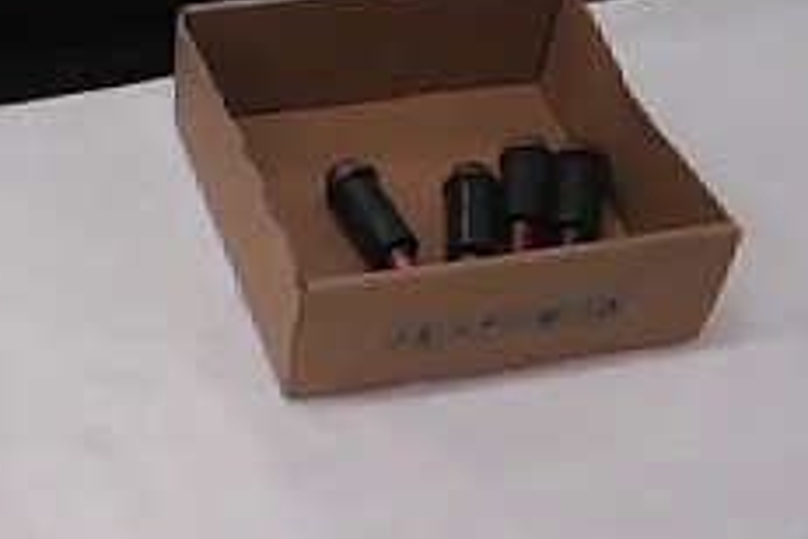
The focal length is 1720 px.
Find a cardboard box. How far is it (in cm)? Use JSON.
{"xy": [421, 78], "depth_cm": 67.2}
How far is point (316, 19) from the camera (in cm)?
64.1
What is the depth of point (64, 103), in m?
0.672
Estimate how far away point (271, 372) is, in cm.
58.5
